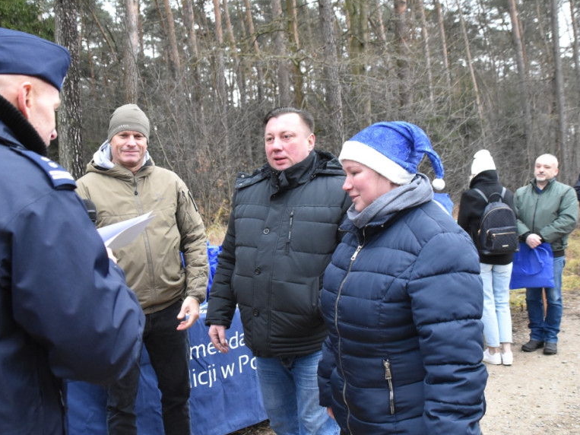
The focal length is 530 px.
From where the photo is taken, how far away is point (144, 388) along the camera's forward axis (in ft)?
11.8

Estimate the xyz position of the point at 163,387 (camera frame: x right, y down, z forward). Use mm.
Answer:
(-810, 1082, 3345)

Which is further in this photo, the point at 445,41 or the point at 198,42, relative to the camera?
the point at 445,41

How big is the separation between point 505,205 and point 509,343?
1.52 m

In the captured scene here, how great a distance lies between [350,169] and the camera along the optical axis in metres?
2.22

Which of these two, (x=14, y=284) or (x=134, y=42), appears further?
(x=134, y=42)

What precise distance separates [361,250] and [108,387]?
77.9 inches

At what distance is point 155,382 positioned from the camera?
11.9ft

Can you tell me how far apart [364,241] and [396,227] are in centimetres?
16

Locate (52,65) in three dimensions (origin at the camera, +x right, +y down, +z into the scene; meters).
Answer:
(-0.70, -0.44, 1.53)

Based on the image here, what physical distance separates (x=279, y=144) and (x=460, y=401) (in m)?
1.62

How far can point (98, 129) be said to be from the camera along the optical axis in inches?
722

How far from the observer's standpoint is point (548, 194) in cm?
598

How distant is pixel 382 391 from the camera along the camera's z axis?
6.50 feet

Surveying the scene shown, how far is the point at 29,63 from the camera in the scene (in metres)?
1.48

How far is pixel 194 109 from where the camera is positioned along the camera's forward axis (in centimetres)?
1092

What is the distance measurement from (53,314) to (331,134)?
10.0 metres

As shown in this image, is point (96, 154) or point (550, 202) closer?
point (96, 154)

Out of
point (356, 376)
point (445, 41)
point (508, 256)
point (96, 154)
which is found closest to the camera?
point (356, 376)

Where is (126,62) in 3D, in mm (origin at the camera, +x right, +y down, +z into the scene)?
(-3245, -3068, 10475)

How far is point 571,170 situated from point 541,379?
1647 centimetres

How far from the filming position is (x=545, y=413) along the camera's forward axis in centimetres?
464

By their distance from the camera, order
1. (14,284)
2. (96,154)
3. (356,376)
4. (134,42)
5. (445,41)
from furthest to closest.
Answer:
(445,41), (134,42), (96,154), (356,376), (14,284)
